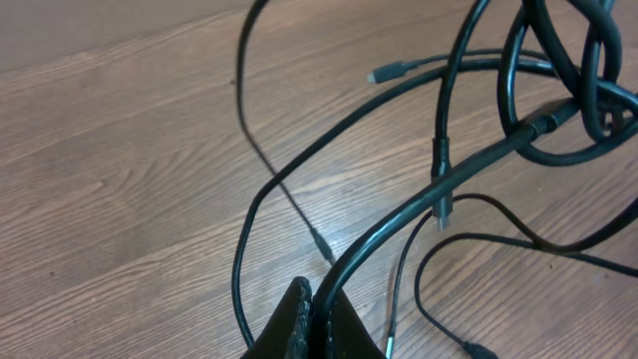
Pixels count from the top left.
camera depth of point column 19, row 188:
0.406 m
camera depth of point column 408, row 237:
0.393 m
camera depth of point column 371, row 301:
0.357 m
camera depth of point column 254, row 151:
0.442 m
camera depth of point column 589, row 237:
0.393 m
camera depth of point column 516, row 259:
0.384 m
